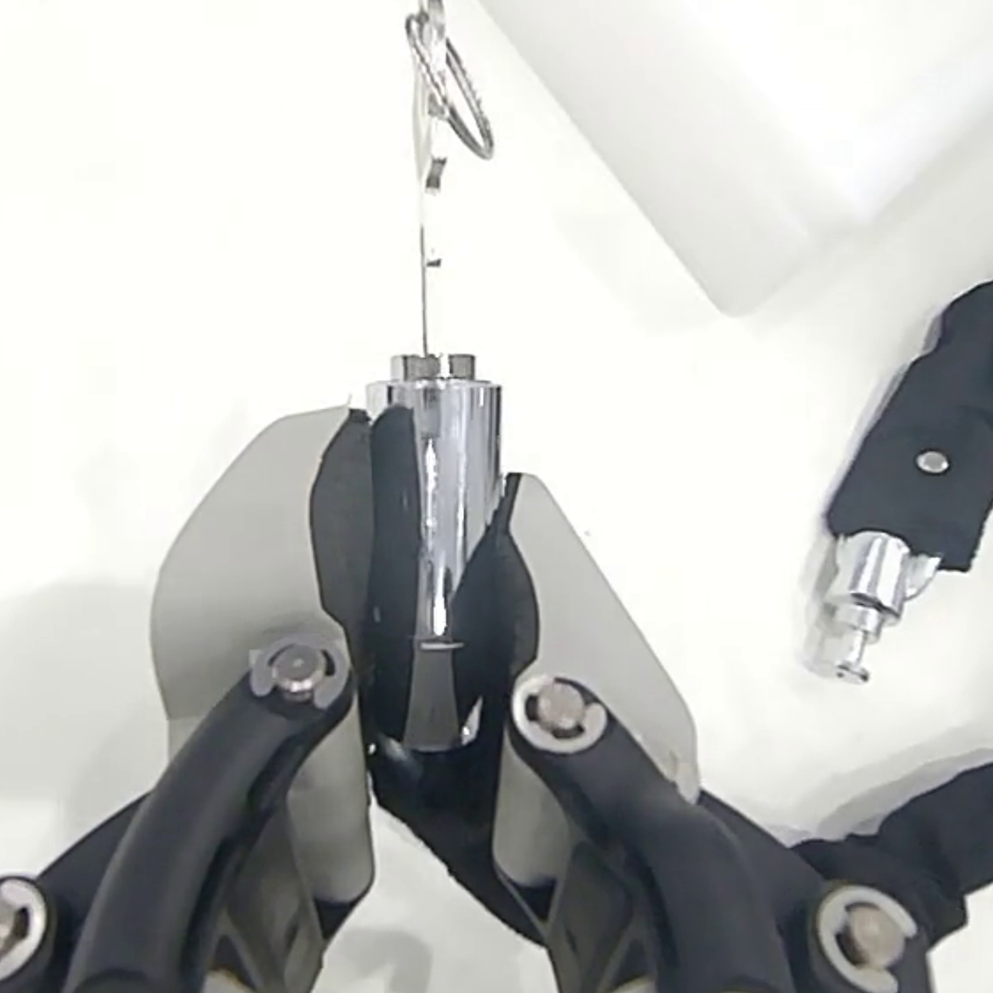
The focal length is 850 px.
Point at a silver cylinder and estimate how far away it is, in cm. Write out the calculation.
Position in the image: (434, 411)
Edge pixels: (433, 356), (442, 751)
Size in pixels = sqrt((442 - 433)^2 + (751 - 356)^2) = 395 px
Real size: about 5.2 cm
Depth = focal length * real size / size in pixels = 850 * 5.2 / 395 = 11.2 cm
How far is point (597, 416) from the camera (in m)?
0.20
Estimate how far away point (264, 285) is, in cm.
17.8
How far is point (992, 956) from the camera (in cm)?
19.8
